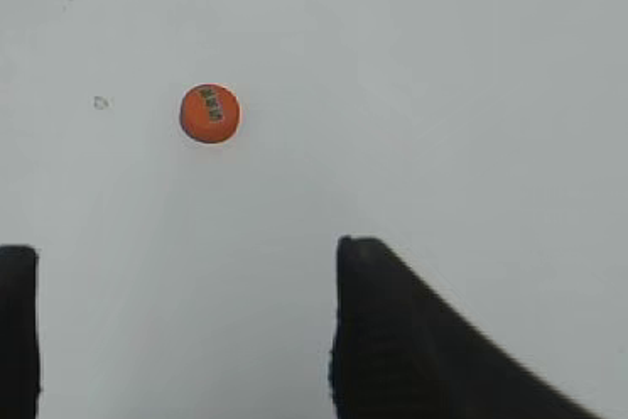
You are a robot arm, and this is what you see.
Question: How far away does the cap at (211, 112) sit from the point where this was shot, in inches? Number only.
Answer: 15.8

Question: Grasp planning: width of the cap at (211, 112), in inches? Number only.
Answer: 1.2

